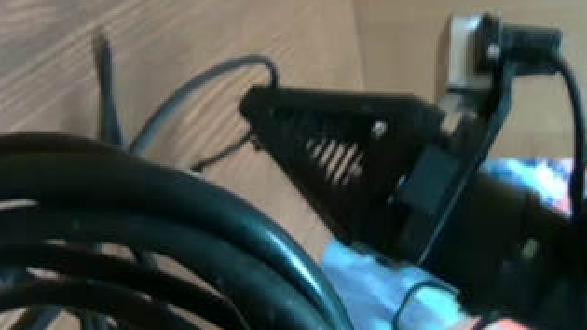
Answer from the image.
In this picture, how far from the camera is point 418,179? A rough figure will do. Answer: The camera is 24 centimetres from point 418,179.
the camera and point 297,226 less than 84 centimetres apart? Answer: yep
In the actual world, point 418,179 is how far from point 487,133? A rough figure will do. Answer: My estimate is 3 centimetres.
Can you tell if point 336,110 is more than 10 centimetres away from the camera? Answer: yep
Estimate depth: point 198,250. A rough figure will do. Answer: I'd estimate 7 centimetres.
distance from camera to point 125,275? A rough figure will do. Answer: Estimated at 8 centimetres.
